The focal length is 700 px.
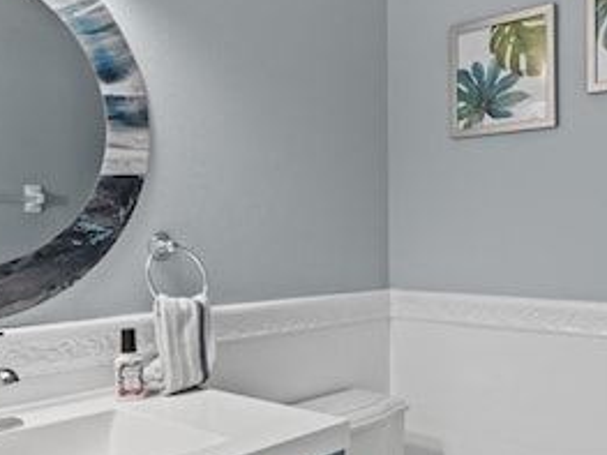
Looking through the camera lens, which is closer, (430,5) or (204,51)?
(204,51)

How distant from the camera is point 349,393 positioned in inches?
80.1

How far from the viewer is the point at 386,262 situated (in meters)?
2.33

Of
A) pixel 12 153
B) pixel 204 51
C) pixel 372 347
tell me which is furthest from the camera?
pixel 372 347

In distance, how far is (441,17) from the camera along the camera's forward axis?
7.27 feet

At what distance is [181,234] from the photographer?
5.75ft

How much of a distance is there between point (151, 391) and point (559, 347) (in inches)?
42.7

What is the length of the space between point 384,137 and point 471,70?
0.37 metres

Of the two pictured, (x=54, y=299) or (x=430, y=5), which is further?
(x=430, y=5)

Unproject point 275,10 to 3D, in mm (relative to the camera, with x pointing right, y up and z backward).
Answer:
(-70, 607, -1999)

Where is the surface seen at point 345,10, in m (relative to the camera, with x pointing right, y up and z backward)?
(0.14, 0.68, -2.21)

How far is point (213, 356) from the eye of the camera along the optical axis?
1607 mm

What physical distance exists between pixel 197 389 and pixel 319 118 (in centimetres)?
90

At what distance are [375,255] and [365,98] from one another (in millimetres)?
509

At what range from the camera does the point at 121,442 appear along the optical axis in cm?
139

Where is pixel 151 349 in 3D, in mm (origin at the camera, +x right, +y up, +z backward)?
(-338, -278, -1630)

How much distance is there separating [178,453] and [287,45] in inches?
48.8

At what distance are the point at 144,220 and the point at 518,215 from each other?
104cm

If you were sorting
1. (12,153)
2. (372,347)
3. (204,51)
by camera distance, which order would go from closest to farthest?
(12,153)
(204,51)
(372,347)

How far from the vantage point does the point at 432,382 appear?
2.19 meters

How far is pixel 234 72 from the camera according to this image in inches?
74.0

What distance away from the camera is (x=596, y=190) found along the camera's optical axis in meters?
1.83

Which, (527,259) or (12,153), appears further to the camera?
(527,259)
